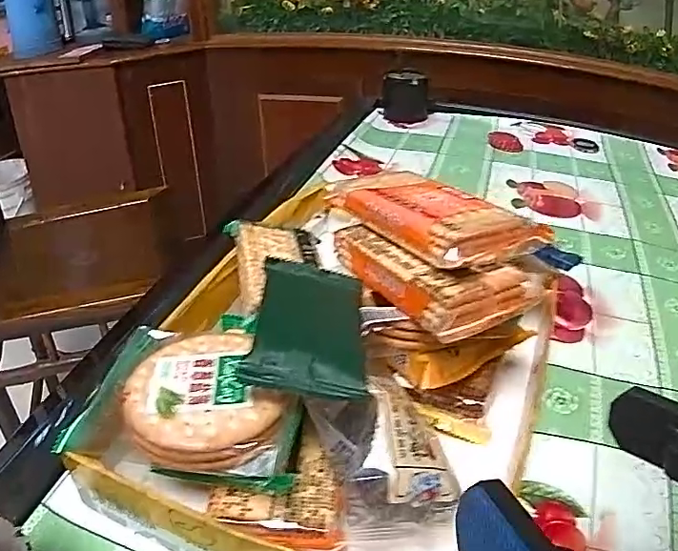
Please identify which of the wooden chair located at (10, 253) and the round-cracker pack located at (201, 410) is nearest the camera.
the round-cracker pack
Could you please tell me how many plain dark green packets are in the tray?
There is one plain dark green packet in the tray.
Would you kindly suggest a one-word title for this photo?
Snacks
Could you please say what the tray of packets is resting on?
A table with a patterned tablecloth
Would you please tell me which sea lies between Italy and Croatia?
The Adriatic Sea lies between Italy and Croatia.
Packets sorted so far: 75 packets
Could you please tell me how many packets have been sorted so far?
75 packets
